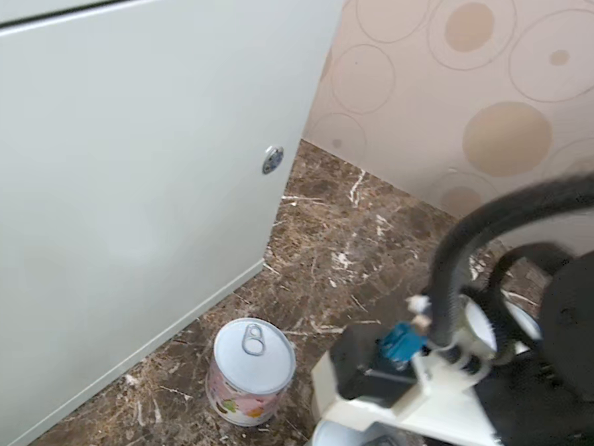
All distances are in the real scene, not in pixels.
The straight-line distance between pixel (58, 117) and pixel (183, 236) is 17.7 centimetres.
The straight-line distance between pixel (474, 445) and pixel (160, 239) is 23.6 centimetres.
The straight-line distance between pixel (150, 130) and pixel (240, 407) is 25.0 centimetres.
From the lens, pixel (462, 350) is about 25.7 centimetres away.
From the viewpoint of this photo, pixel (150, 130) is 27.2 centimetres away.
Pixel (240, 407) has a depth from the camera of 39.7 centimetres.
